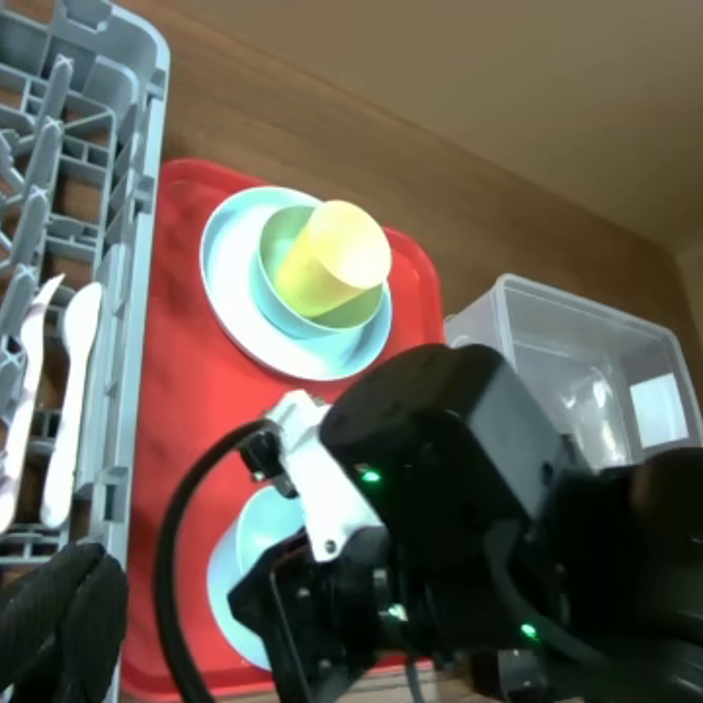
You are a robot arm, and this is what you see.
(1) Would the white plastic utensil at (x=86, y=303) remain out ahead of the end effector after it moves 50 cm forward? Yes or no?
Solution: no
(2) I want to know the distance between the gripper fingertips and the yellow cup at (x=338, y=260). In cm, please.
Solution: 40.8
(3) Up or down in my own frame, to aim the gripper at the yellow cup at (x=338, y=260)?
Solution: down
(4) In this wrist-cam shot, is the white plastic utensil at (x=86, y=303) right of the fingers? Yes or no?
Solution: no
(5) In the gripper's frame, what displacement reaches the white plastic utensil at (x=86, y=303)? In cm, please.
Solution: left by 21.8; down by 7.7; forward by 30.3
